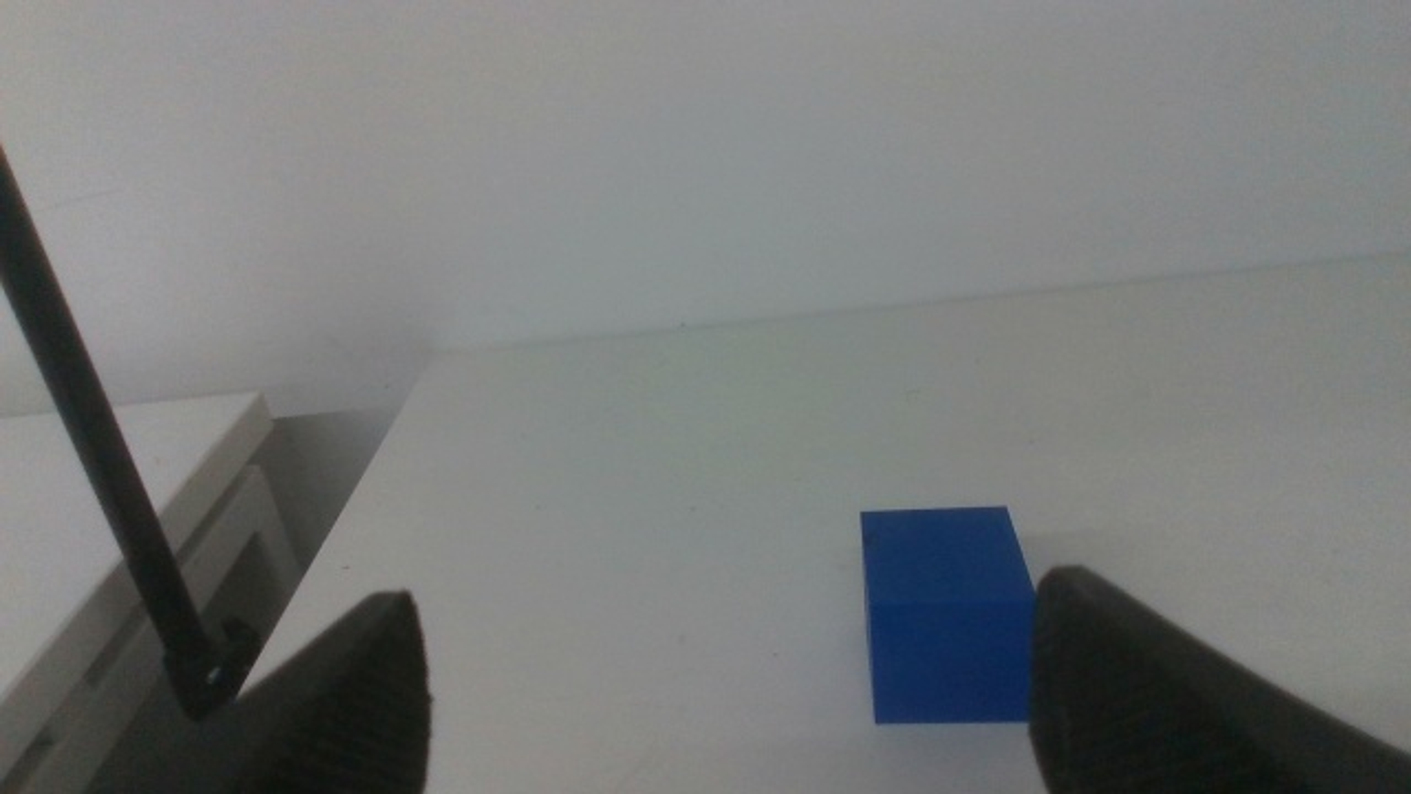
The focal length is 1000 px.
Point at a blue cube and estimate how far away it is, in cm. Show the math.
Position in the image: (949, 612)
Opposite edges: (945, 510), (952, 722)
Size in pixels = sqrt((952 - 945)**2 + (722 - 510)**2) = 212 px
Actual size ~ 6.9 cm
Distance from the camera = focal length * actual size / size in pixels = 1000 * 6.9 / 212 = 32.5 cm
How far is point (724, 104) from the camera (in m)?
0.586
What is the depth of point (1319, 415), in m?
0.467
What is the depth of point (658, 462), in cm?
51.0
